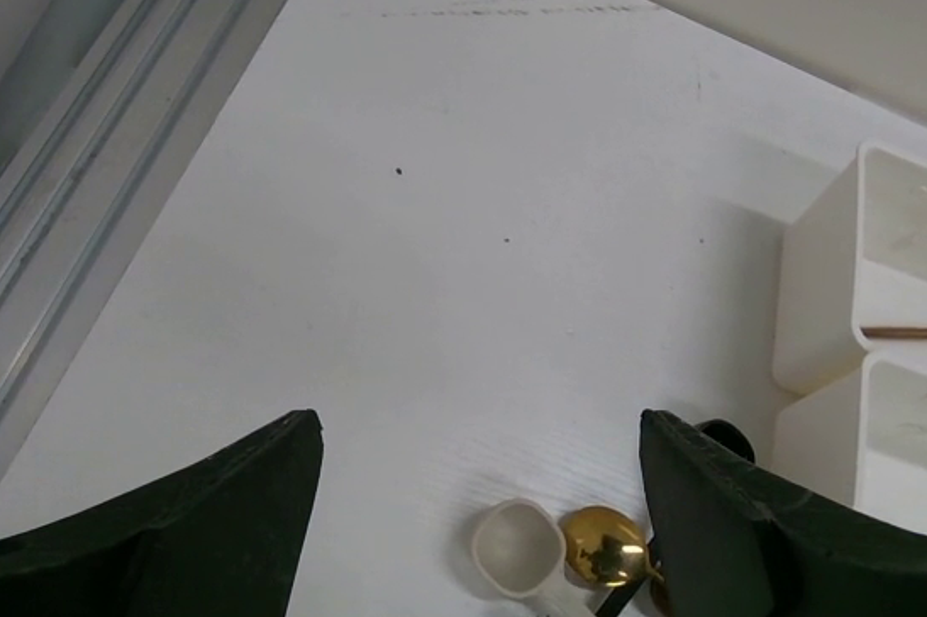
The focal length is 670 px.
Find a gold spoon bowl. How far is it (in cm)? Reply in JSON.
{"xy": [602, 548], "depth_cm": 35.6}
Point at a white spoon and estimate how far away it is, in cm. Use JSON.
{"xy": [517, 548], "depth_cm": 35.5}
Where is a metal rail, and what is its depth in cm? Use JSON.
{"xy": [73, 158], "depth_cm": 39.1}
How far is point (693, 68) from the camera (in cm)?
50.8
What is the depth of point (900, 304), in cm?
47.3
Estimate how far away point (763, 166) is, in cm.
49.2
